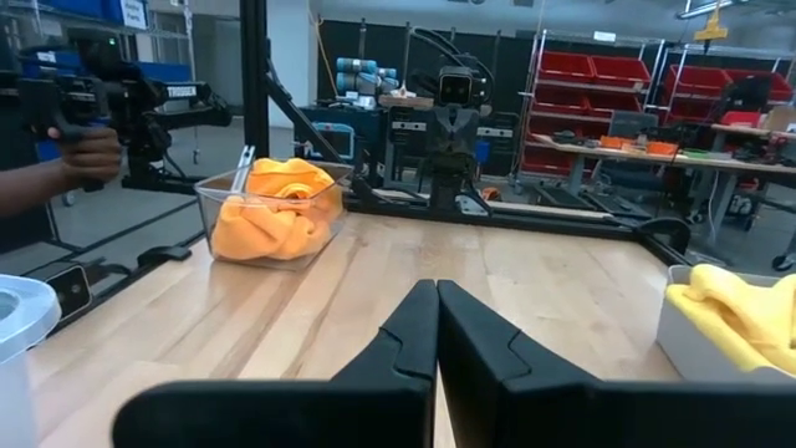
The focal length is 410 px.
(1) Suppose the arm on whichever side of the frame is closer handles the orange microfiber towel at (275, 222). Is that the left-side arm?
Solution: Yes
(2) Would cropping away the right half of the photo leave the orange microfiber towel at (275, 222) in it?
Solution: Yes
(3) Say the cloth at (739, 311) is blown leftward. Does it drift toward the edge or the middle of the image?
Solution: The middle
